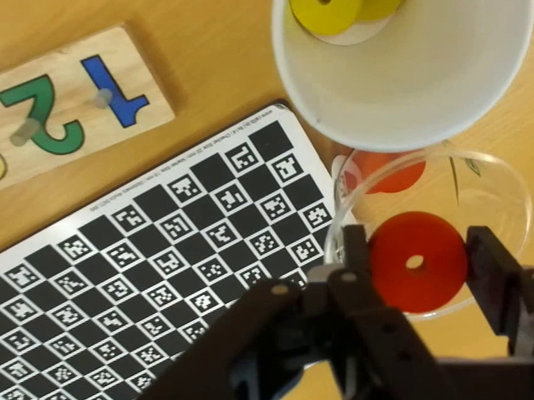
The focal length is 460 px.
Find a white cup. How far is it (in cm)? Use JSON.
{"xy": [433, 88], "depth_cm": 20.3}
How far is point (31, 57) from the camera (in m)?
0.235
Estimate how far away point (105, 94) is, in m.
0.238
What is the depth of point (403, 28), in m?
0.240
